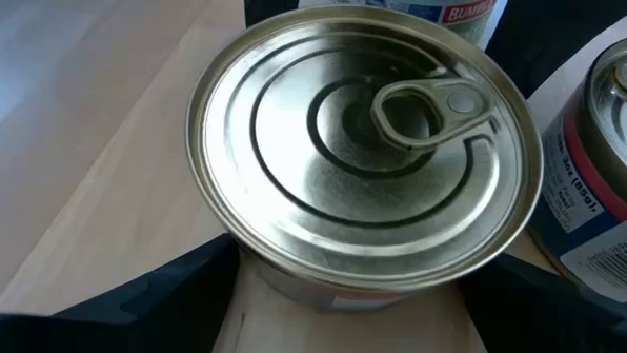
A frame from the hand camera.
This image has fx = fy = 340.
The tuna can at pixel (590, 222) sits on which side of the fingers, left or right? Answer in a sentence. Horizontally, the tuna can at pixel (590, 222) is offset from the gripper to the right.
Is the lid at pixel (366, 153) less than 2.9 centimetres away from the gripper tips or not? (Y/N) N
